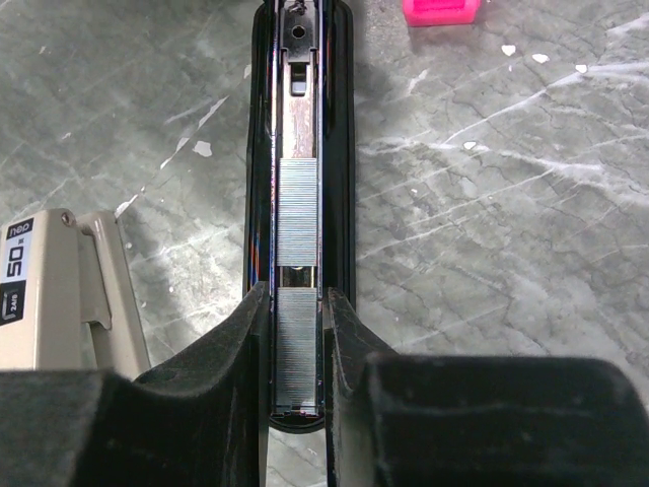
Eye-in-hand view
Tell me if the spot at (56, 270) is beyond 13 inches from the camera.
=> nope
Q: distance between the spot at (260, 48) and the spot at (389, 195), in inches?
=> 2.7 inches
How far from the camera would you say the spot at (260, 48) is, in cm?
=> 15.0 centimetres
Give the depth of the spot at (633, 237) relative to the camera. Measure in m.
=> 0.139 metres
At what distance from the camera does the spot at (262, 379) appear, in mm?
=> 94 millimetres
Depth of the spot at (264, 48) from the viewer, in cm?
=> 14.8 centimetres
